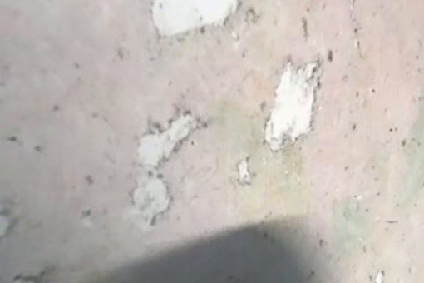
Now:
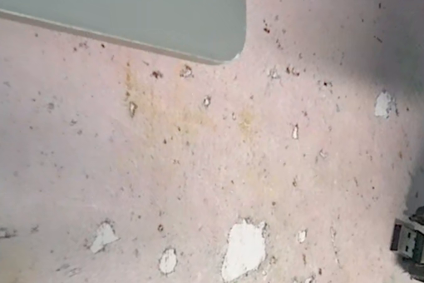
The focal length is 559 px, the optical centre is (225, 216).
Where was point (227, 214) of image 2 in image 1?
out of view
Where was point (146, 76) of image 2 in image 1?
out of view
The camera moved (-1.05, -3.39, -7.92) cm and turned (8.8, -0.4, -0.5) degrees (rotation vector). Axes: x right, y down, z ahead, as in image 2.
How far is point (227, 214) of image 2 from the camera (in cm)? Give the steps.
Match in image 1: out of view, so can't triangulate
Estimated depth ≈ 17.8 cm
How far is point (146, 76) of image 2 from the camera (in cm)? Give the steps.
Match in image 1: out of view, so can't triangulate
Estimated depth ≈ 15.5 cm
